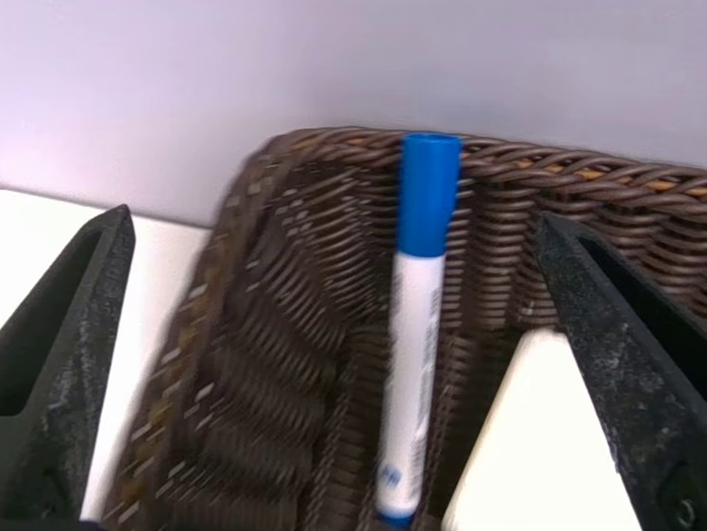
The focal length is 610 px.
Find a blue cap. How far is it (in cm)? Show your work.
Pixel: (429, 150)
Edge pixels: (422, 256), (433, 134)
Apparent size = √((433 − 422)² + (256 − 134)²) = 122 px
True size ≈ 3.9 cm
Distance = focal length × true size / apparent size = 610 × 3.9 / 122 = 19.5 cm
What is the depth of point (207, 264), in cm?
20.3
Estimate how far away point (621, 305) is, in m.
0.10
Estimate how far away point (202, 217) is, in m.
0.33
